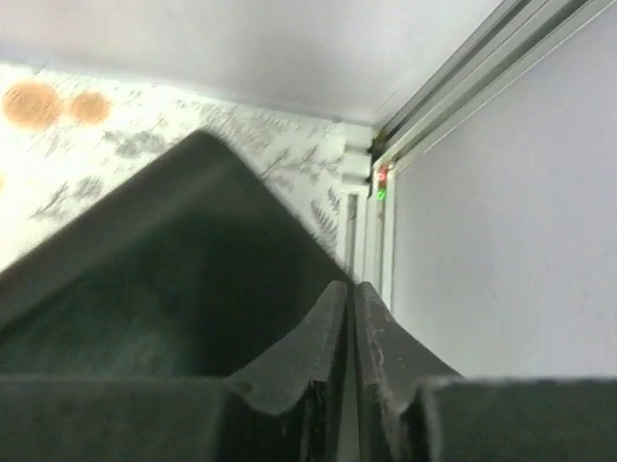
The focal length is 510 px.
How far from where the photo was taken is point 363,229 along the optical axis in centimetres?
47.1

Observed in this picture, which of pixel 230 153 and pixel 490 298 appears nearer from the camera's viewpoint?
pixel 230 153

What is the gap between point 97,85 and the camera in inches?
16.65

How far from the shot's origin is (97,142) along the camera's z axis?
414 millimetres

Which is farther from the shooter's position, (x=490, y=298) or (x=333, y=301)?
(x=490, y=298)

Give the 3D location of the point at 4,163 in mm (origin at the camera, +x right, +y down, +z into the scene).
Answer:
(-224, -50, 395)

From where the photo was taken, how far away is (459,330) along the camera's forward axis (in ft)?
1.167

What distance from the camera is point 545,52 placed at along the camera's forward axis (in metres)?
0.289

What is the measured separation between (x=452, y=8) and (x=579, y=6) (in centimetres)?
7.8

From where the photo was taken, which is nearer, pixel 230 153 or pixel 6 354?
pixel 6 354

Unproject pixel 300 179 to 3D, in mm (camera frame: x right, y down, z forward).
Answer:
(-6, -44, 446)

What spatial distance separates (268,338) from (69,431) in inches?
7.67

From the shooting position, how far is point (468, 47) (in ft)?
1.112

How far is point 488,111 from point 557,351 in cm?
17.0

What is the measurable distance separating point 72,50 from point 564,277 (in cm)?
38.7

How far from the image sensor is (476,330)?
0.335m

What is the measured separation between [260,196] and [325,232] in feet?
0.671

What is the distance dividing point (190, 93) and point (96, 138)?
84 millimetres

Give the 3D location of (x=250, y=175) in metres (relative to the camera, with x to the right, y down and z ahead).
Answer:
(-0.026, -0.026, 0.242)

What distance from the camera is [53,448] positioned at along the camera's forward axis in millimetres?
33

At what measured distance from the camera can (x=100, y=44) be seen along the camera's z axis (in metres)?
0.397

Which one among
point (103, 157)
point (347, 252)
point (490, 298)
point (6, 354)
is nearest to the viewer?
point (6, 354)

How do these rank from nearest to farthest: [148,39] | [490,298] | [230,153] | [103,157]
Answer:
[230,153] → [490,298] → [148,39] → [103,157]
